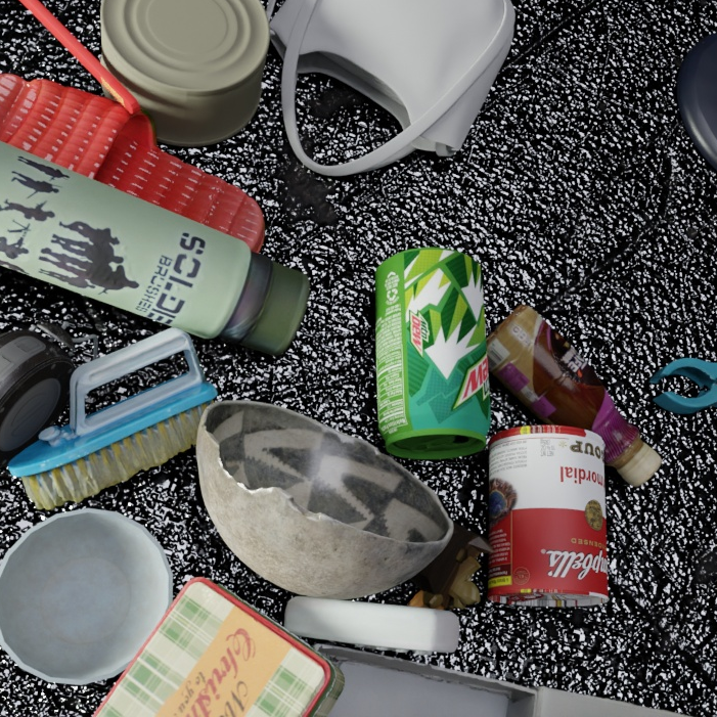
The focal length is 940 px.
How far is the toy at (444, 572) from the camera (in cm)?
65.6
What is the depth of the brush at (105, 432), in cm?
62.0
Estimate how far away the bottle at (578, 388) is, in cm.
73.8
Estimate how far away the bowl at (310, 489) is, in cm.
61.3
